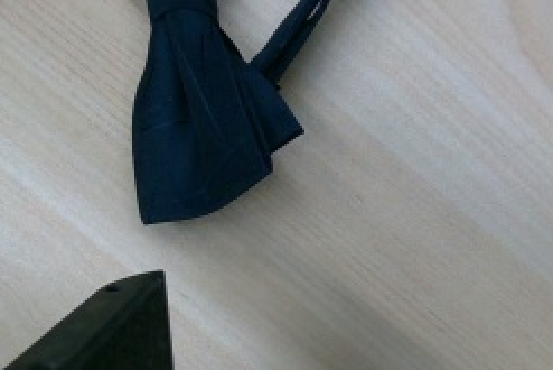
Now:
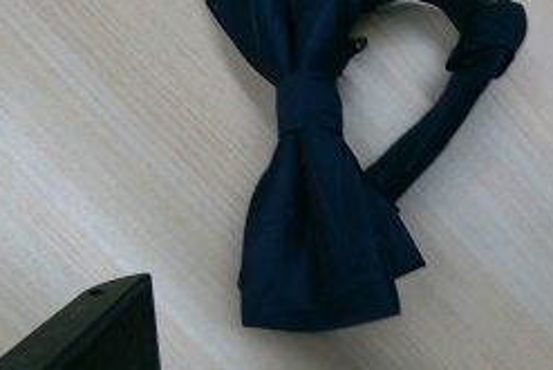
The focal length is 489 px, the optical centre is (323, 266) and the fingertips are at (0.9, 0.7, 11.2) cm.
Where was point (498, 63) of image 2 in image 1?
out of view
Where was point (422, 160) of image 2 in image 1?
[295, 35]
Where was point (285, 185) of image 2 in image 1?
[163, 72]
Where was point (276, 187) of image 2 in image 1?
[155, 76]
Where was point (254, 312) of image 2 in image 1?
[149, 207]
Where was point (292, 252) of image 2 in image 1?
[176, 142]
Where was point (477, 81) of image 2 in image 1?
out of view
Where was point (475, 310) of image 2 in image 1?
[382, 192]
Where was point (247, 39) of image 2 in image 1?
out of view
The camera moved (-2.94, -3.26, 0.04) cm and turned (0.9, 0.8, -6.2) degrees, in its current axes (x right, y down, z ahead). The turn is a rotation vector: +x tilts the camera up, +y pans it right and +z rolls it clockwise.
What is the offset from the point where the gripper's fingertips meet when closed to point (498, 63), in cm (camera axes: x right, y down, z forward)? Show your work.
Same point in image 1: out of view, so can't triangulate
Depth ≈ 13.1 cm
Right of the camera = (x − centre x) × depth / focal length = (498 − 323) × 13.1 / 489 = 4.7 cm
Down from the camera = (y − centre y) × depth / focal length = (63 − 266) × 13.1 / 489 = -5.4 cm
Offset = (right, down, depth) − fingertips = (4.7, -5.4, 13.1) − (0.9, 0.7, 11.2) = (3.8, -6.1, 1.9) cm
If I closed now, would that point be between the fingertips? no
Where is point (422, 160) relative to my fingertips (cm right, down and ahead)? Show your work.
Same point in image 1: (295, 35)
Lens distortion: small
Corrected for the turn = (295, 35) rotated by (-0.9, -0.8, 6.2) degrees = (313, 42)
Parallax in y = 42 − 160 = -118 px
Pixels from centre = 42 − 266 = -224 px
Depth = (focal length × move down − pixels from centre × move ahead) / parallax = (489 × (-3.26) − (-224) × 0.04) / (-118) = (-1594.14 − (-8.96)) / (-118) = -1585.18 / (-118) = 13.4 cm
Right of the camera = (x − centre x) × depth / focal length = (422 − 323) × 13.4 / 489 = 2.7 cm
Down from the camera = (y − centre y) × depth / focal length = (160 − 266) × 13.4 / 489 = -2.9 cm
Offset = (right, down, depth) − fingertips = (2.7, -2.9, 13.4) − (0.9, 0.7, 11.2) = (1.8, -3.6, 2.2) cm
If I closed now, would that point be between the fingertips? no
